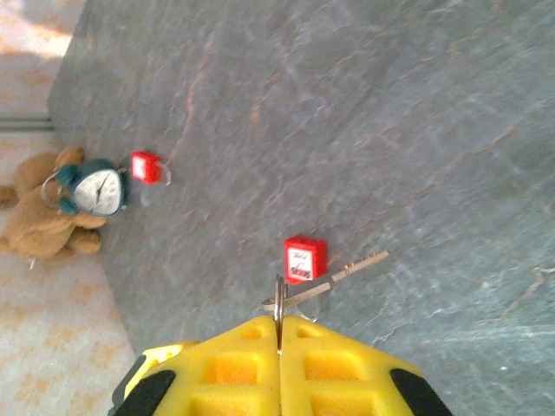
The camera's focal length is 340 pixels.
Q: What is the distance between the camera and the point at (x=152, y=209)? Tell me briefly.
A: About 52.9 cm.
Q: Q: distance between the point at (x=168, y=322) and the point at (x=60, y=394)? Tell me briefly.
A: Around 30.0 cm, point to point.
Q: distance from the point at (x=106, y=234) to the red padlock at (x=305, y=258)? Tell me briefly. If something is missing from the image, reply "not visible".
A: That's roughly 49.9 cm.
